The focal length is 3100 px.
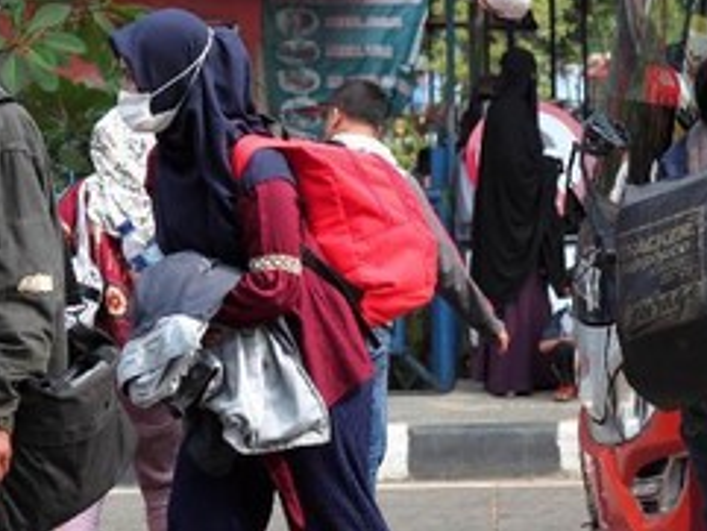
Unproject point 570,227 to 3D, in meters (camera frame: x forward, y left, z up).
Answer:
(13.46, -0.94, 0.17)

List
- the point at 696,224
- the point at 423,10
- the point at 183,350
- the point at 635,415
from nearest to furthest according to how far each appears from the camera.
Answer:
1. the point at 696,224
2. the point at 183,350
3. the point at 635,415
4. the point at 423,10

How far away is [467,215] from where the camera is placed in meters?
16.5

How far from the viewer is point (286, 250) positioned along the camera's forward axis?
6.64m

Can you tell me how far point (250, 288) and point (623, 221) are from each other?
1185 millimetres

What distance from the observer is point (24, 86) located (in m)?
14.7

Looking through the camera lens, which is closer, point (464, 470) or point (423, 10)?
point (464, 470)

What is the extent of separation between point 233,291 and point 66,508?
103cm

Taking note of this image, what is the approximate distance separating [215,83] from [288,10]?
62.5 feet

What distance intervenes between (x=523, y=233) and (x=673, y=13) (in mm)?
7482

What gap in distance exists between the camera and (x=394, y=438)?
13907mm

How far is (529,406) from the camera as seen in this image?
1529 cm

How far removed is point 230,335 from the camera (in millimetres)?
6696

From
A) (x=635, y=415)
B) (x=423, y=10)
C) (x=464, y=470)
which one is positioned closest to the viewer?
(x=635, y=415)

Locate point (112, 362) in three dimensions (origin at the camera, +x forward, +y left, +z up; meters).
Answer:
(5.93, 0.46, -0.18)

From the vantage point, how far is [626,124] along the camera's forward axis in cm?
809

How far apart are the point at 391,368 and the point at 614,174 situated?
8.24 m

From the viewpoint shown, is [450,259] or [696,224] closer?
[696,224]

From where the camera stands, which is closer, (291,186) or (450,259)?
(291,186)

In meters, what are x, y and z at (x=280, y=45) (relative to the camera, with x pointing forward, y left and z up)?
(25.45, 0.60, 1.80)

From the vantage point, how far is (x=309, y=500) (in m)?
6.74

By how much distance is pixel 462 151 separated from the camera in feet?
55.0

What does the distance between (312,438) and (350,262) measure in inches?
16.9
